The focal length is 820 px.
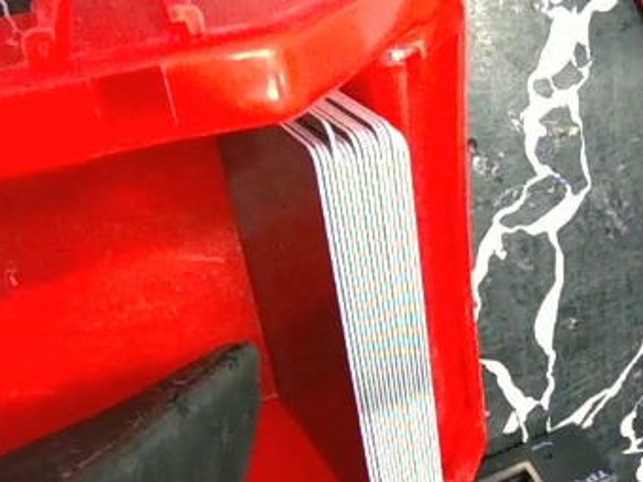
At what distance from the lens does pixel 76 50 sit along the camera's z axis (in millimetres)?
98

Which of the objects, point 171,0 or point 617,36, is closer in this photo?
point 171,0

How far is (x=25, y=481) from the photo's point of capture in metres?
0.091

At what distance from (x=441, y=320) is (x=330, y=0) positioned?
2.91 inches

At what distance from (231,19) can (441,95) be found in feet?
0.119

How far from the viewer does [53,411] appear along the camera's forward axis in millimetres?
195

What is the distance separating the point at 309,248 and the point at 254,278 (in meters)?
0.046

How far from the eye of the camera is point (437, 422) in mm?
158

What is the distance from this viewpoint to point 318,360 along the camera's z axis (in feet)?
0.524

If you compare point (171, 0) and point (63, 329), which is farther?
point (63, 329)

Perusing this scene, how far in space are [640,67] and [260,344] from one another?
11.4 cm

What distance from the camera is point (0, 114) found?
0.292 ft

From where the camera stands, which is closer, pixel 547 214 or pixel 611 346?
pixel 547 214

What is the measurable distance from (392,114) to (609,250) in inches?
4.38

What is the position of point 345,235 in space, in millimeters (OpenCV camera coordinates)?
(4, -1, 130)

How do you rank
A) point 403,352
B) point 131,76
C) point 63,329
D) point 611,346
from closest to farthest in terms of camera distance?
point 131,76 < point 403,352 < point 63,329 < point 611,346

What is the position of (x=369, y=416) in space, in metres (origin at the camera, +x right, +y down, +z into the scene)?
(0.009, 0.032, 0.148)

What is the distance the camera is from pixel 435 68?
13.5 cm

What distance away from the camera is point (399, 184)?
12.8 centimetres

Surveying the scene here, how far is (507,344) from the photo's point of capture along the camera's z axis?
0.730 feet

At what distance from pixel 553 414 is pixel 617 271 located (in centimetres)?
5.1

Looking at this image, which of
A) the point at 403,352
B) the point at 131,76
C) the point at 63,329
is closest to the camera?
the point at 131,76

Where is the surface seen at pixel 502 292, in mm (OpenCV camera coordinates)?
(48, 14, 214)
